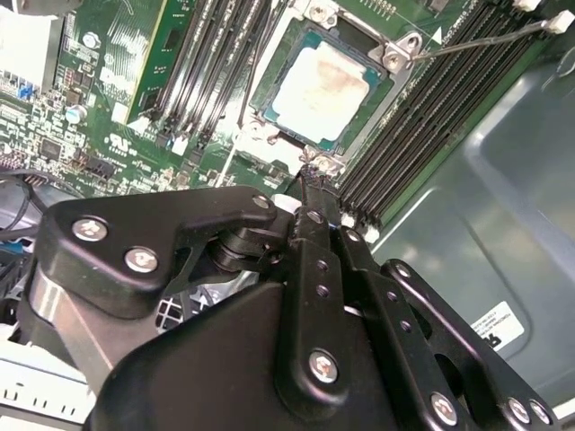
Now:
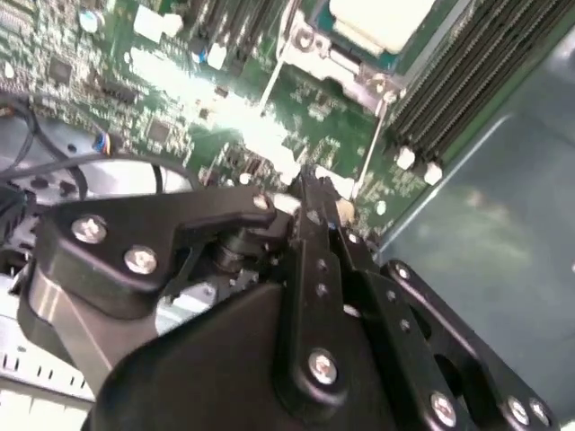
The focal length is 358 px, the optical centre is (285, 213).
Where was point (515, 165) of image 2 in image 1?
[434, 235]
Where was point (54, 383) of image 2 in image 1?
[48, 410]
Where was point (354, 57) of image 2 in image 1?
[298, 142]
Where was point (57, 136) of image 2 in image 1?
[48, 195]
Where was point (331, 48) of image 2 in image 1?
[277, 135]
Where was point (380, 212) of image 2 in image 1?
hidden
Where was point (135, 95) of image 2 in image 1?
[114, 169]
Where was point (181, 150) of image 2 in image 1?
hidden
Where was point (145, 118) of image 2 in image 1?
[124, 186]
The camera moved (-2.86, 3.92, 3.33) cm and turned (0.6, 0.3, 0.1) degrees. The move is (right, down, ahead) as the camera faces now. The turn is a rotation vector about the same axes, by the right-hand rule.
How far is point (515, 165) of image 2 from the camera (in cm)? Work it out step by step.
Same point in image 1: (434, 235)
Lens distortion: small
Corrected for the turn = (434, 235) rotated by (-0.6, -0.3, -0.1) degrees = (432, 238)
Shift in x = 432 − 515 = -83 px
Pixels from centre = 432 − 285 = 147 px
Depth = (focal length × move right − pixels from centre × move ahead) / shift = (358 × (-2.86) − 147 × 3.33) / (-83) = (-1023.88 − 489.51) / (-83) = -1513.39 / (-83) = 18.2 cm
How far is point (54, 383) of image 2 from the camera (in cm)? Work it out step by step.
Same point in image 1: (48, 410)
Lens distortion: small
Corrected for the turn = (48, 410) rotated by (-0.6, -0.3, -0.1) degrees = (44, 416)
Shift in y = 416 − 383 = 33 px
Pixels from centre = 416 − 213 = 203 px
Depth = (focal length × move down − pixels from centre × move ahead) / shift = (358 × 3.92 − 203 × 3.33) / 33 = (1403.36 − 675.99) / 33 = 727.37 / 33 = 22.0 cm
